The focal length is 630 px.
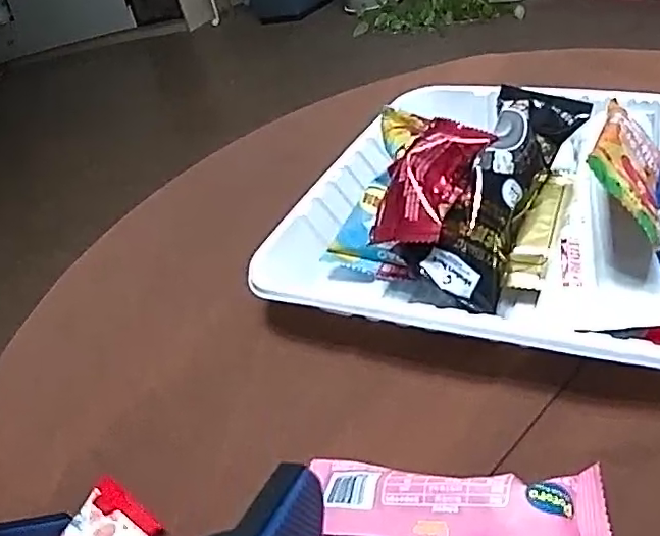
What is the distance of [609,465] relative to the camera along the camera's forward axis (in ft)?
0.65

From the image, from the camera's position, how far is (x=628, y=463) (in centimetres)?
19.4

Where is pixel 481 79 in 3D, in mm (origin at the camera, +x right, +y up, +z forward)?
(114, 150, 469)

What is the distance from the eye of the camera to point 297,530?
0.10m

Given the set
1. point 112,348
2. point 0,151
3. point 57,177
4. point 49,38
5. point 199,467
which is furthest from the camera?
point 49,38

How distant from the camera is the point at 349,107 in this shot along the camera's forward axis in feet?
1.61

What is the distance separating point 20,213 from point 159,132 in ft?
1.84

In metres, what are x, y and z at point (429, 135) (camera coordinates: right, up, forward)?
(0.046, 0.063, 0.292)

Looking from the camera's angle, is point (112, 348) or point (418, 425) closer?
point (418, 425)

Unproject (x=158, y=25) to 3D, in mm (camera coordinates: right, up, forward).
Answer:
(-962, 1239, 3042)

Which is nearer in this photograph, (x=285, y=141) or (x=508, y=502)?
(x=508, y=502)

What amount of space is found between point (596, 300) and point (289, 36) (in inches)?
90.88

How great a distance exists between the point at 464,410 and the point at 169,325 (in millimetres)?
182

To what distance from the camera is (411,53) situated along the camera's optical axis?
1822 mm

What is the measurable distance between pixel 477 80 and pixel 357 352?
0.28 meters

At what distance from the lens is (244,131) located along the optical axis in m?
1.76

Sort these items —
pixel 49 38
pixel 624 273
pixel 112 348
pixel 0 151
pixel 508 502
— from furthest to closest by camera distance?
pixel 49 38 → pixel 0 151 → pixel 112 348 → pixel 624 273 → pixel 508 502

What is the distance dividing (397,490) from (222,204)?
0.27 metres

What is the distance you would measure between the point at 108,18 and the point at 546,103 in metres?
3.49

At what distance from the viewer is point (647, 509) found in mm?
179

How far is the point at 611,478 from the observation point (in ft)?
0.63

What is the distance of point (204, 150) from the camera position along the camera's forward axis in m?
1.75

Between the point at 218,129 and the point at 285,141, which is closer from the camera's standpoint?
the point at 285,141
